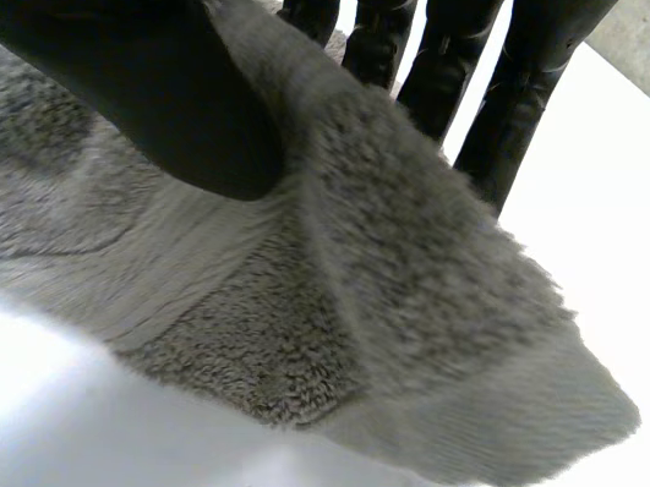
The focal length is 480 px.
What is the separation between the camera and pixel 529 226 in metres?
0.388

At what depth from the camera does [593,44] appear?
0.595m

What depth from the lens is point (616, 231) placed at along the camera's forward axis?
410 millimetres

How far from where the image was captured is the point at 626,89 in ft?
1.807

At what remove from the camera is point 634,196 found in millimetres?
439

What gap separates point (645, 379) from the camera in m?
0.342

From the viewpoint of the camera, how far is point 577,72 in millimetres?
532

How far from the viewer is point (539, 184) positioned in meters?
0.412

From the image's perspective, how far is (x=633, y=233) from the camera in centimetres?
41.5
